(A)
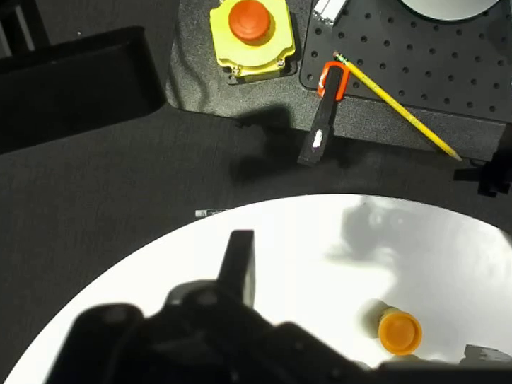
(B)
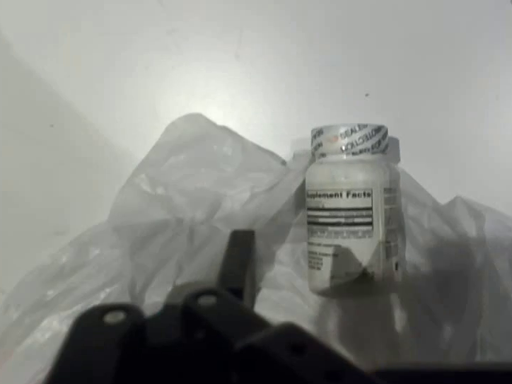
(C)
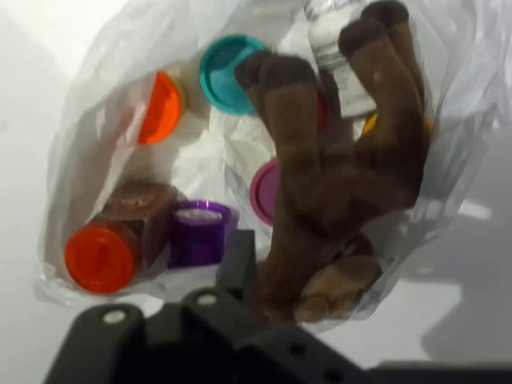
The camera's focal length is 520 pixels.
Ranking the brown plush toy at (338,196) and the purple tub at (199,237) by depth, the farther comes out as the purple tub.
